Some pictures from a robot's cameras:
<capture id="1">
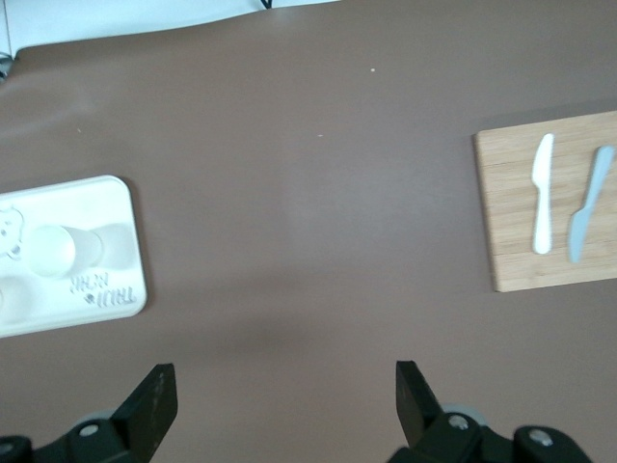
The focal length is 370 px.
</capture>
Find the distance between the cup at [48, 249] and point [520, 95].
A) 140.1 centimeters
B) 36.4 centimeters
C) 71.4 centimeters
C

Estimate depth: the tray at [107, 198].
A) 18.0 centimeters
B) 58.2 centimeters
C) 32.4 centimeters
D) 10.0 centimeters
B

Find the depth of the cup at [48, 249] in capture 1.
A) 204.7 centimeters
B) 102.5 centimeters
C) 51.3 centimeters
C

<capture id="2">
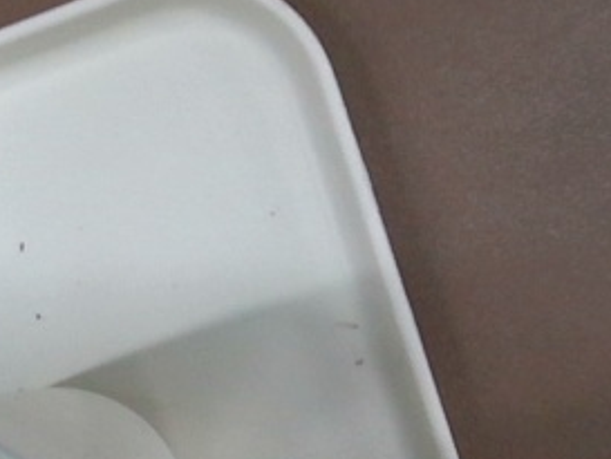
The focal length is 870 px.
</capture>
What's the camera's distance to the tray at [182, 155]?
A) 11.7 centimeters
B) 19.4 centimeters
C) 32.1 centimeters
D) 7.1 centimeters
B

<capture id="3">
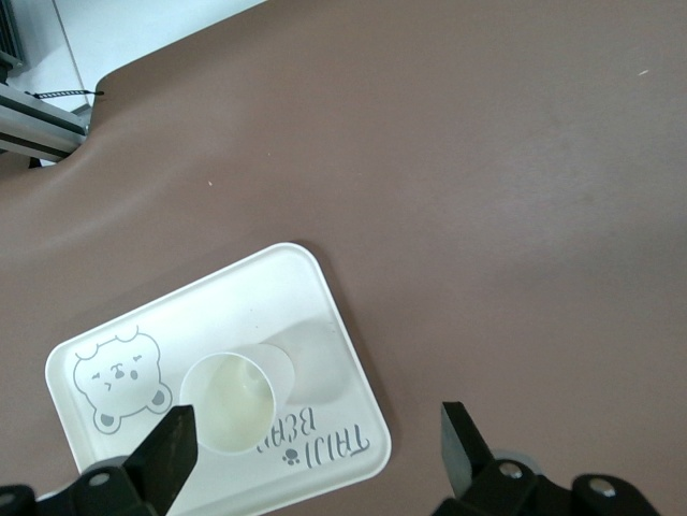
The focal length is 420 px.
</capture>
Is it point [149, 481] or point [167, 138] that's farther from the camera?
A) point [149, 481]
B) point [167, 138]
B

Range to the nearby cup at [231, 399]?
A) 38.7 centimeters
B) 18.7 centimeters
A

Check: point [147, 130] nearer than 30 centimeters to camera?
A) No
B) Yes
A

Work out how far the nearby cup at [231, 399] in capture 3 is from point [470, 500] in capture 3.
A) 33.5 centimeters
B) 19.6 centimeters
A

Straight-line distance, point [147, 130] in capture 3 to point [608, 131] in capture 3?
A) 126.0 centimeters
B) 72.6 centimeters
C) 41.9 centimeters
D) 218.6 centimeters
C

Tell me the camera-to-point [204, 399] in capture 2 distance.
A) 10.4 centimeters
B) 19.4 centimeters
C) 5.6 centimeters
B

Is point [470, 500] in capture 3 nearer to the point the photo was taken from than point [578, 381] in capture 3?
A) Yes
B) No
A

